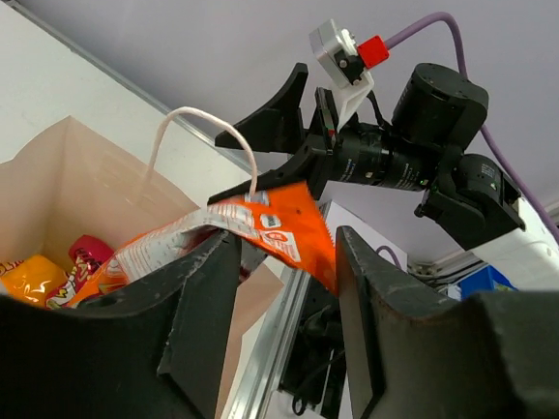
Q1. Which way must you shift to be aligned with the tan paper bag at (68, 187): left or right?
A1. left

Q2. how much to nudge the hand left or right for the orange chip bag at (304, 249)
Use centimetres. Positive means left.
A2. -0.7

